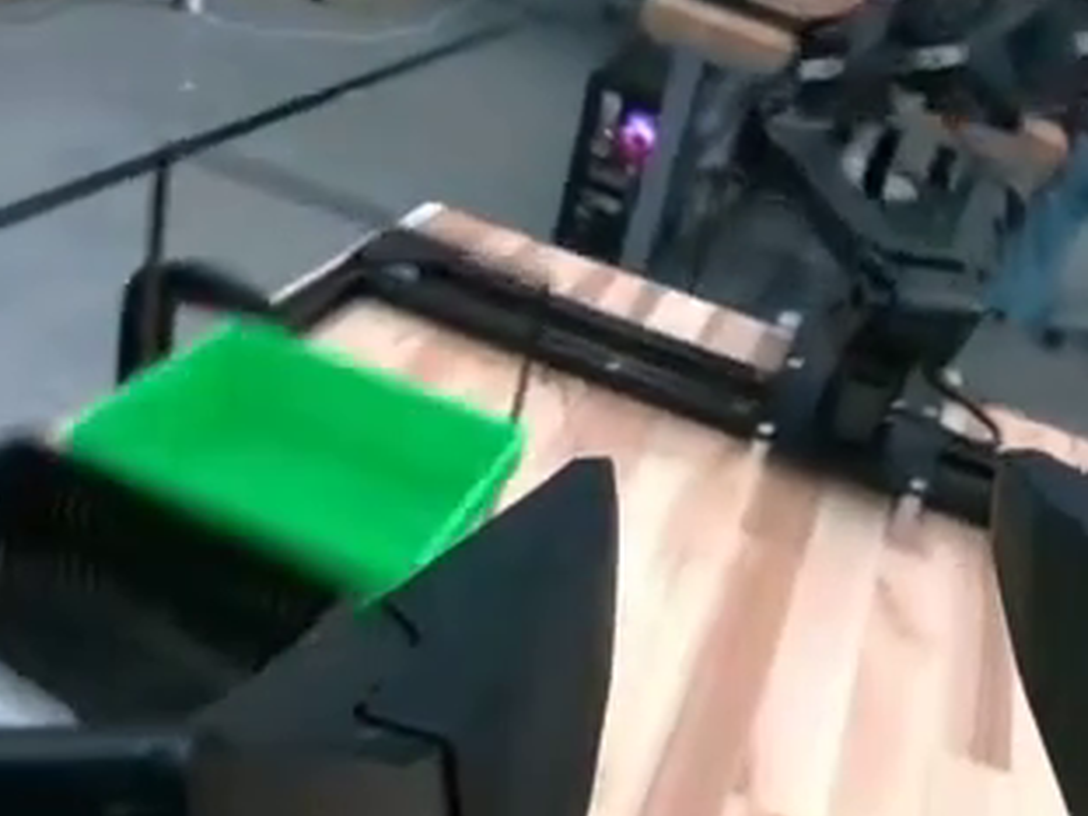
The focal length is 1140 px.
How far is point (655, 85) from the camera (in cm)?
281.5
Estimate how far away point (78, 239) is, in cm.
230.2
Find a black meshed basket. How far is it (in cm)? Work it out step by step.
Location: (71, 576)
Endpoints: (25, 678), (124, 489)
Apparent size = sqrt((124 - 25)**2 + (678 - 489)**2) = 213 px
True size ~ 7.8 cm
Distance from the camera = focal length * true size / apparent size = 1140 * 7.8 / 213 = 41.7 cm
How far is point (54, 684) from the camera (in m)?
0.425
